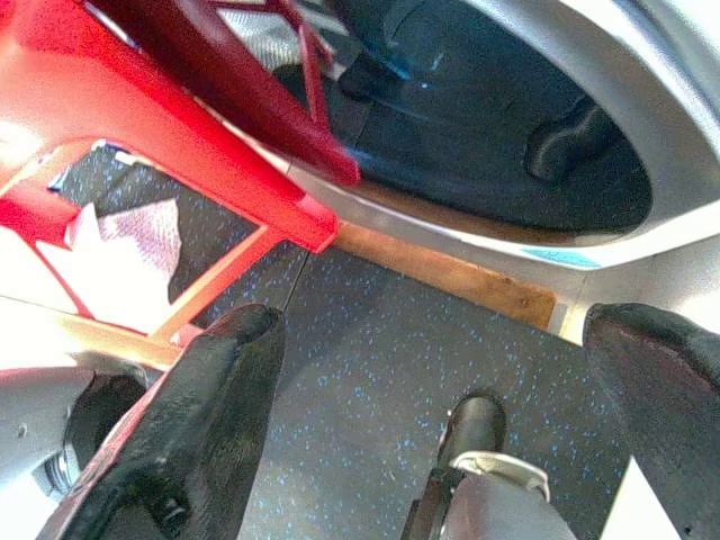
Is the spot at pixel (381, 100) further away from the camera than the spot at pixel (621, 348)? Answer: yes
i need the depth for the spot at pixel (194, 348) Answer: about 7.4 cm
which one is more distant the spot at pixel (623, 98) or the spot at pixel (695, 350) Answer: the spot at pixel (623, 98)
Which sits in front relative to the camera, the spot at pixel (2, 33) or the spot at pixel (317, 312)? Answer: the spot at pixel (2, 33)
